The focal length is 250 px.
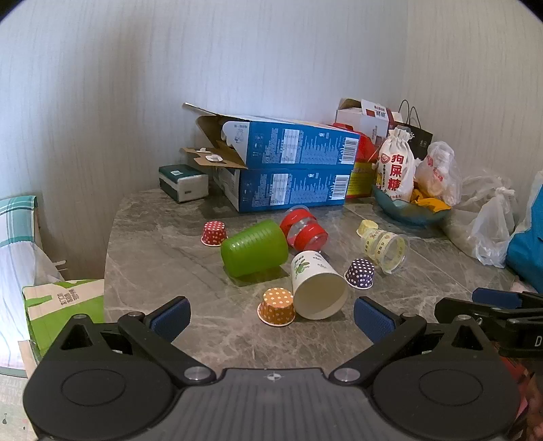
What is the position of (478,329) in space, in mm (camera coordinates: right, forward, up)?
(80, 69, -34)

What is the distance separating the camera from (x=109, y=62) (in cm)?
41.7

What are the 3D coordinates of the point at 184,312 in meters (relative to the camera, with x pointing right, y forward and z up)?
(-0.045, 0.125, -0.038)

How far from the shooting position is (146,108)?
1.756 feet

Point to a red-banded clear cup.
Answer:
(304, 229)

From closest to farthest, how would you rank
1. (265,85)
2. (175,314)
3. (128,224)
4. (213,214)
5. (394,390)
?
(394,390)
(175,314)
(128,224)
(213,214)
(265,85)

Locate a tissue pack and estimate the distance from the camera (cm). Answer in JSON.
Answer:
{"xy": [183, 183], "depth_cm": 55.7}

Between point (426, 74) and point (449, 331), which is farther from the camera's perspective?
point (426, 74)

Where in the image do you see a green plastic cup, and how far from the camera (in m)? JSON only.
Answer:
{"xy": [253, 248], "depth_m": 0.345}

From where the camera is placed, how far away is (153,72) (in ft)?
1.618

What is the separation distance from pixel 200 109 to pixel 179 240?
0.399m

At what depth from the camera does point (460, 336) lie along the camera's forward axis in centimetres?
7.4

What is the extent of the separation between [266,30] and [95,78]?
0.496 m

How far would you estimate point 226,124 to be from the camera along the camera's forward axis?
1.434 ft

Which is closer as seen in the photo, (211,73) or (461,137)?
(211,73)

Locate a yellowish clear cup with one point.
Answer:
[385,248]

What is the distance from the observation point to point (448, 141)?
0.771 metres

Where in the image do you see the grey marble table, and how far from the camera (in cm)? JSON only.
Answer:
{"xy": [221, 339], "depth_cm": 26.7}

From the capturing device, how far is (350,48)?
68.6cm

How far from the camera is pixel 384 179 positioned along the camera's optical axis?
1.905ft

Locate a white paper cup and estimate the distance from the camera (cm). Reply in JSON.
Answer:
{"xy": [317, 288], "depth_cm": 28.7}

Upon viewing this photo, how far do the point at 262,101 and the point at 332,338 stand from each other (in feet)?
2.211

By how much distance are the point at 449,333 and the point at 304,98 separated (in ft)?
2.725
